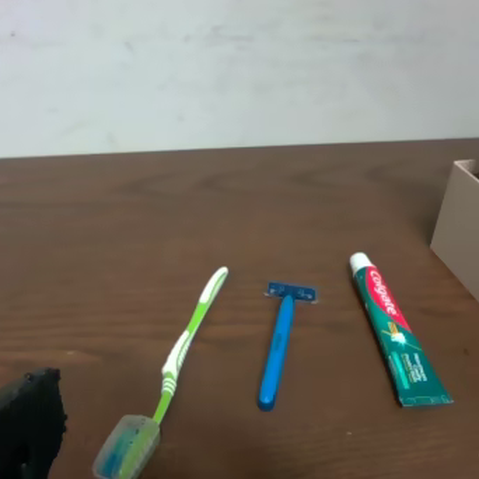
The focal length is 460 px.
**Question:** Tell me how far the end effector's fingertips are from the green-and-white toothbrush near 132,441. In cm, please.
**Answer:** Something like 18.8 cm.

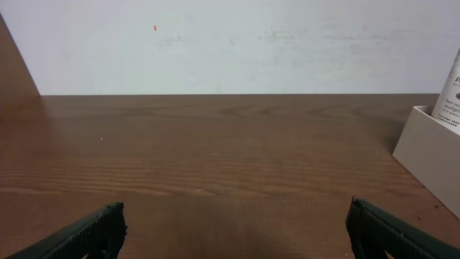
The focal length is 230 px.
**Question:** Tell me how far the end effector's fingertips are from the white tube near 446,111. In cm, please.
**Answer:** Something like 34.4 cm.

